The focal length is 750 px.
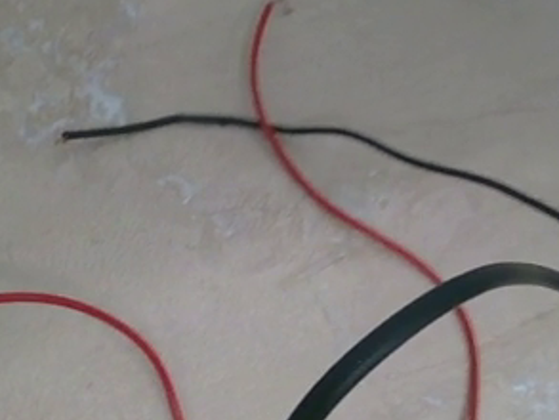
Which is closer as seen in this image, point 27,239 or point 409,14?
point 27,239

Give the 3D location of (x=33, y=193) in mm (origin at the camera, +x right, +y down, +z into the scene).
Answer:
(-92, -6, 276)

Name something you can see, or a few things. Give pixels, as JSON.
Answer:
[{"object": "black cable", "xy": [496, 272]}, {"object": "red cable", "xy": [6, 298]}]

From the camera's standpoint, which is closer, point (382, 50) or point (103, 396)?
point (103, 396)

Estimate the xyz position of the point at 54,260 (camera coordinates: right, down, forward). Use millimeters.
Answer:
(-83, 19, 271)

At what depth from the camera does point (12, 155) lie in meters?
0.278

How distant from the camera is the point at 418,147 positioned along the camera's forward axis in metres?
0.328

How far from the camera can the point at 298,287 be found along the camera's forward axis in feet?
0.967

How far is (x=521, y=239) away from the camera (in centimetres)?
33.0

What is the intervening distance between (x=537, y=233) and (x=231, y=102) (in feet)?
0.481

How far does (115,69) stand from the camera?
29.9cm

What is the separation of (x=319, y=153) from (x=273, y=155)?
0.79 inches

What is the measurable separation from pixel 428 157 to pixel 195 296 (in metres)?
0.121

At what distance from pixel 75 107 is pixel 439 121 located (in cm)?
15.7

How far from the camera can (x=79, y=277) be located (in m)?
0.272

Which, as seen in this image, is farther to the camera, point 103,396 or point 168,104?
point 168,104

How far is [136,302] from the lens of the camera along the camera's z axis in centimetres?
27.5

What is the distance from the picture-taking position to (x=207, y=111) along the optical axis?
0.305m
